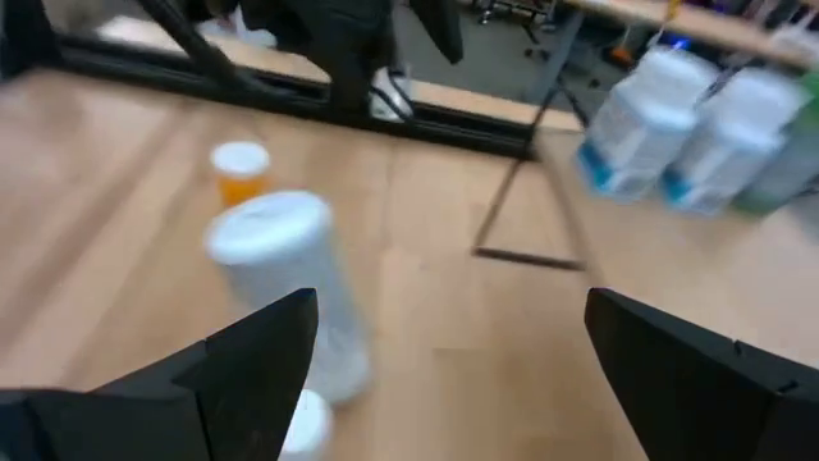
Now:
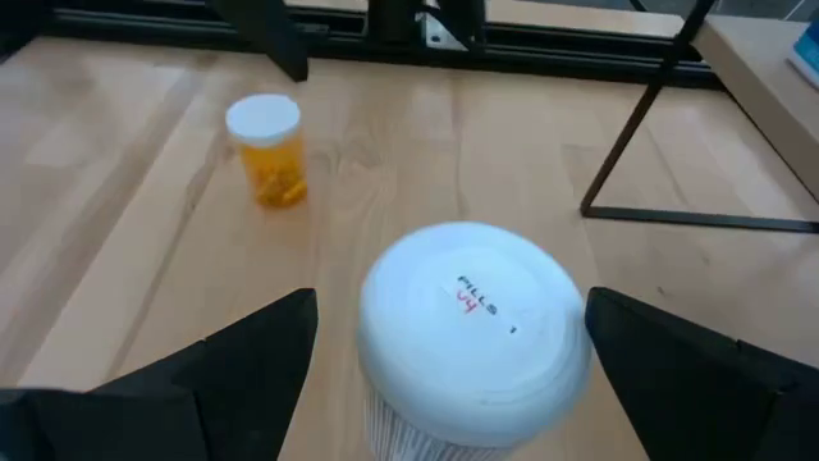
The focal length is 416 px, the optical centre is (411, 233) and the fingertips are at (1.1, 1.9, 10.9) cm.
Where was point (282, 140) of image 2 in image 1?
[252, 176]
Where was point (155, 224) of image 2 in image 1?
[137, 231]
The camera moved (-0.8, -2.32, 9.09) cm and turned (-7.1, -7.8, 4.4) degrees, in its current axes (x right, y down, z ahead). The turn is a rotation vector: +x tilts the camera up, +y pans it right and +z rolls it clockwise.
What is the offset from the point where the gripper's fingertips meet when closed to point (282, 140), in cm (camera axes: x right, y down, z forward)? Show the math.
Same point in image 1: (252, 176)
Lens distortion: small
Without the rotation = (252, 176) rotated by (7.1, 7.8, -4.4) degrees = (306, 136)
Disparity in x = 306 − 282 = 24 px
Pixels from centre = 306 − 411 = -105 px
Depth = (focal length × move right − pixels from centre × move ahead) / disparity = (416 × (-0.8) − (-105) × 9.09) / 24 = (-332.8 − (-954.45)) / 24 = 621.65 / 24 = 25.9 cm
Right of the camera = (x − centre x) × depth / focal length = (282 − 411) × 25.9 / 416 = -8.0 cm
Down from the camera = (y − centre y) × depth / focal length = (140 − 233) × 25.9 / 416 = -5.8 cm
From the fingertips = (right, down, depth) − fingertips = (-8.0, -5.8, 25.9) − (1.1, 1.9, 10.9) = (-9.1, -7.7, 15.0) cm
Would closing now pinch that exact spot? no
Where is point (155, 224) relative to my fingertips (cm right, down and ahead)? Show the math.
Same point in image 1: (137, 231)
Lens distortion: small
Without the rotation = (137, 231) rotated by (7.1, 7.8, -4.4) degrees = (210, 199)
Disparity in x = 210 − 155 = 55 px
Pixels from centre = 210 − 411 = -201 px
Depth = (focal length × move right − pixels from centre × move ahead) / disparity = (416 × (-0.8) − (-201) × 9.09) / 55 = (-332.8 − (-1827.09)) / 55 = 1494.29 / 55 = 27.2 cm
Right of the camera ≈ -16.9 cm
Down from the camera ≈ -0.5 cm
From the fingertips = (right, down, depth) − fingertips = (-16.9, -0.5, 27.2) − (1.1, 1.9, 10.9) = (-18.0, -2.4, 16.3) cm
Would closing now pinch that exact spot? no
